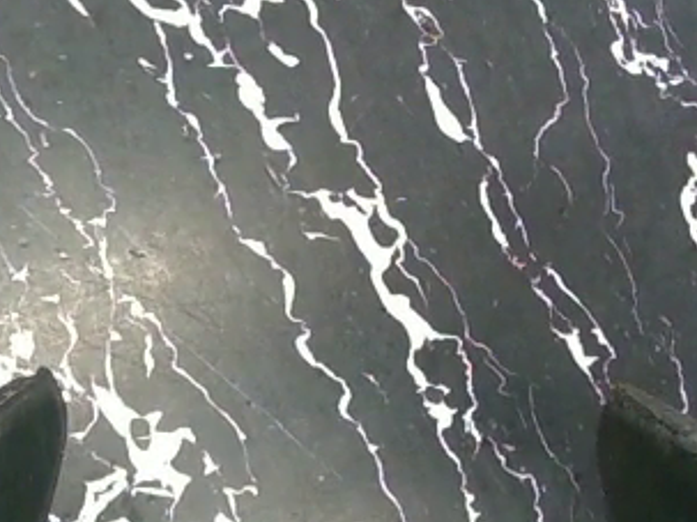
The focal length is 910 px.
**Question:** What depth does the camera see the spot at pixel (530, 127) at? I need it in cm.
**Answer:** 35.0 cm

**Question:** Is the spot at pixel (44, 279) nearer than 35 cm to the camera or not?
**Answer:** yes

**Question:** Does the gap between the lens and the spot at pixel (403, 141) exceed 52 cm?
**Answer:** no

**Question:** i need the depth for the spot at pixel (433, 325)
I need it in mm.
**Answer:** 310 mm

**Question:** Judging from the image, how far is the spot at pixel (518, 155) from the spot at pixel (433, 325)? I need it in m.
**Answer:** 0.079 m

